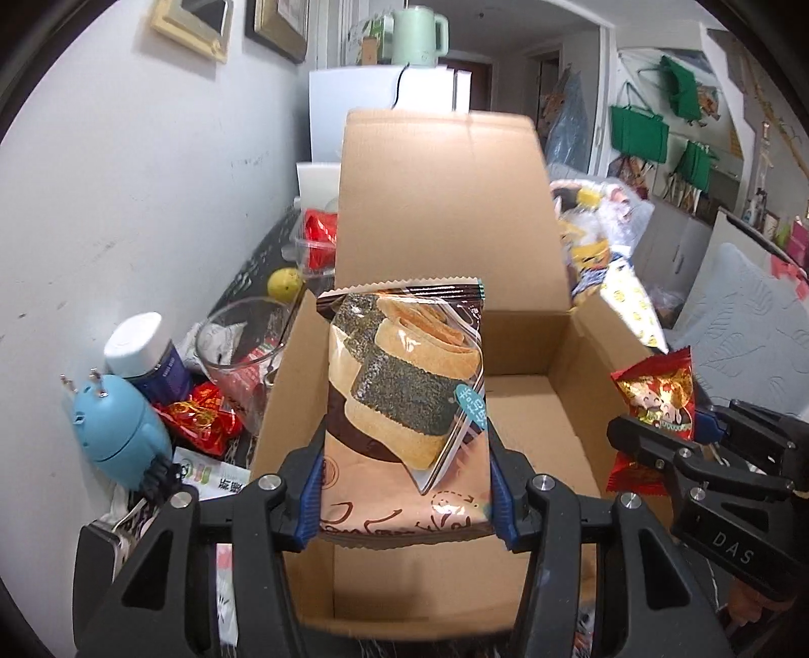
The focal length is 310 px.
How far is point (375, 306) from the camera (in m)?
0.11
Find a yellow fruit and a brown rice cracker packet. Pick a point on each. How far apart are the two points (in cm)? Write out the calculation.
Yellow fruit: at (284, 282), depth ≈ 40.6 cm
Brown rice cracker packet: at (405, 453), depth ≈ 9.0 cm
Gap across the image ≈ 20.2 cm
Depth gap = 40.6 - 9.0 = 31.6 cm
Distance = √(gap across the image² + depth gap²) = √(20.2² + 31.6²) = 37.5 cm
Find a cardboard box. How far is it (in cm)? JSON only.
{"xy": [450, 195], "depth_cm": 28.0}
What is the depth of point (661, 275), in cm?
158.4
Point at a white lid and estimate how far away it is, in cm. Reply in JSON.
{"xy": [136, 345], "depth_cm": 20.8}
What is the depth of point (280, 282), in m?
0.41
